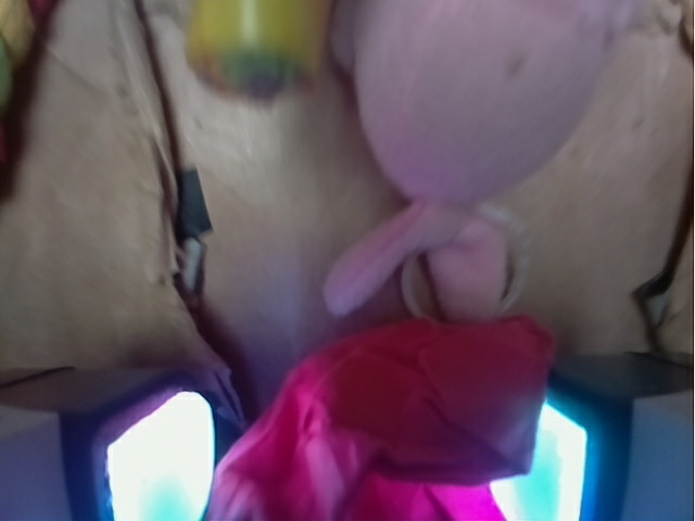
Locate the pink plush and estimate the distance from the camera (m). x=468, y=98, 0.038 m
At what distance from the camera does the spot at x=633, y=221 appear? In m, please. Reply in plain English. The spot at x=633, y=221 sits about 0.067 m away.
